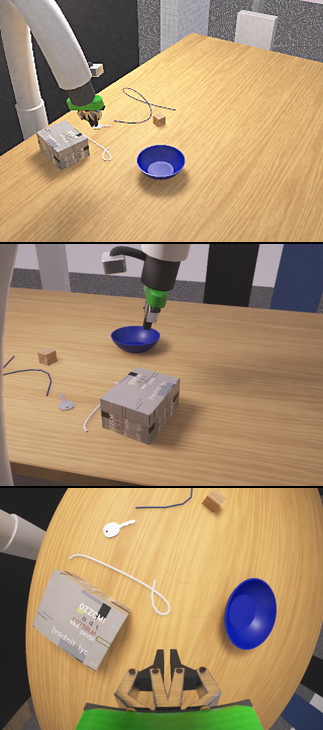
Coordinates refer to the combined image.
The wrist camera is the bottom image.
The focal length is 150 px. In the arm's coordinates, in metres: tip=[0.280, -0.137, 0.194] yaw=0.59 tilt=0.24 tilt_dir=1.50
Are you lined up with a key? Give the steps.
Key: pixel (115, 528)
Spot straight below the gripper: (155, 622)
Offset right in the picture: about -0.060 m
Offset up in the picture: about 0.160 m
Picture right, in the arm's axes = (cos(yaw), sin(yaw)) = (cos(0.59), sin(0.59)) = (0.831, 0.556)
Picture up, in the arm's axes = (-sin(yaw), cos(yaw)) = (-0.556, 0.831)
Move = offset right * picture right + offset up * picture up = -0.060 * (0.831, 0.556) + 0.160 * (-0.556, 0.831) = (-0.139, 0.100) m
New position = tip + move = (0.280, -0.137) + (-0.139, 0.100) = (0.141, -0.037) m
Length of the move = sqrt((-0.139)^2 + 0.100^2) = 0.171 m
Lined up (within 0.02 m)? 0.171 >= 0.02, so no
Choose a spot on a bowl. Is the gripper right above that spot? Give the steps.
Bowl: pixel (250, 613)
Spot straight below the gripper: (155, 622)
Offset right in the picture: about 0.191 m
Offset up in the picture: about 0.003 m
Picture right, in the arm's axes = (cos(yaw), sin(yaw)) = (cos(0.59), sin(0.59)) = (0.831, 0.556)
Picture up, in the arm's axes = (-sin(yaw), cos(yaw)) = (-0.556, 0.831)
Move = offset right * picture right + offset up * picture up = 0.191 * (0.831, 0.556) + 0.003 * (-0.556, 0.831) = (0.157, 0.109) m
New position = tip + move = (0.280, -0.137) + (0.157, 0.109) = (0.437, -0.028) m
Length of the move = sqrt(0.157^2 + 0.109^2) = 0.191 m
Lined up (within 0.02 m)? 0.191 >= 0.02, so no
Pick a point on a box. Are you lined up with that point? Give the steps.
Box: pixel (79, 617)
Spot straight below the gripper: (155, 622)
Offset right in the picture: about -0.100 m
Offset up in the picture: about 0.025 m
Picture right, in the arm's axes = (cos(yaw), sin(yaw)) = (cos(0.59), sin(0.59)) = (0.831, 0.556)
Picture up, in the arm's axes = (-sin(yaw), cos(yaw)) = (-0.556, 0.831)
Move = offset right * picture right + offset up * picture up = -0.100 * (0.831, 0.556) + 0.025 * (-0.556, 0.831) = (-0.097, -0.035) m
New position = tip + move = (0.280, -0.137) + (-0.097, -0.035) = (0.183, -0.172) m
Length of the move = sqrt((-0.097)^2 + (-0.035)^2) = 0.103 m
Lined up (within 0.02 m)? 0.103 >= 0.02, so no
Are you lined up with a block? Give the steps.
Block: pixel (213, 501)
Spot straight below the gripper: (155, 622)
Offset right in the picture: about 0.107 m
Offset up in the picture: about 0.211 m
Picture right, in the arm's axes = (cos(yaw), sin(yaw)) = (cos(0.59), sin(0.59)) = (0.831, 0.556)
Picture up, in the arm's axes = (-sin(yaw), cos(yaw)) = (-0.556, 0.831)
Move = offset right * picture right + offset up * picture up = 0.107 * (0.831, 0.556) + 0.211 * (-0.556, 0.831) = (-0.028, 0.235) m
New position = tip + move = (0.280, -0.137) + (-0.028, 0.235) = (0.252, 0.098) m
Length of the move = sqrt((-0.028)^2 + 0.235^2) = 0.237 m
Lined up (within 0.02 m)? 0.237 >= 0.02, so no
